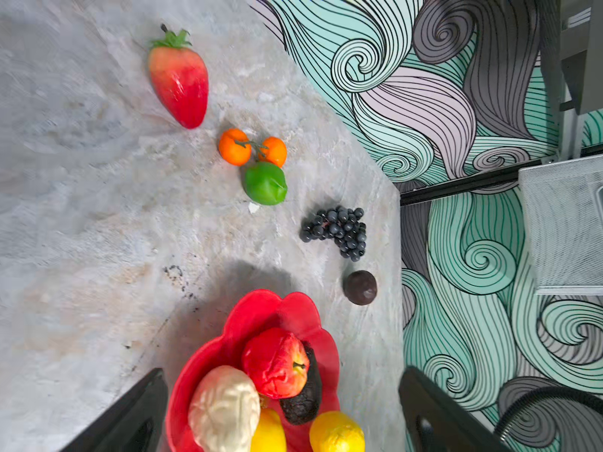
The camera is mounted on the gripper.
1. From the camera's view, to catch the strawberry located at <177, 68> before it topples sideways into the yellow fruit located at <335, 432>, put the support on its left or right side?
right
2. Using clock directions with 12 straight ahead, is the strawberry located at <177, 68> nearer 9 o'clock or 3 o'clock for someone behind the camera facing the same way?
9 o'clock
